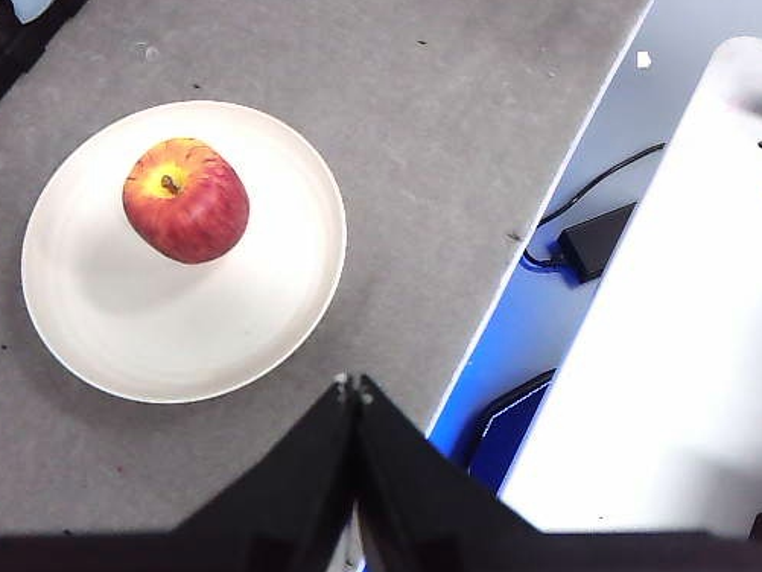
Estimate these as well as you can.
Is a small cleared corner of the counter enough for the plate at (151, 327) if it's enough for the apple? no
In photo terms, if a rope tied to the apple is pulled rightwards, does the apple move away from the centre or toward the centre? toward the centre
If a slot were cut just big enough for the apple to pass through lying flat, could the plate at (151, 327) also pass through it? no
Was the camera aimed too far right to have the apple centred? yes
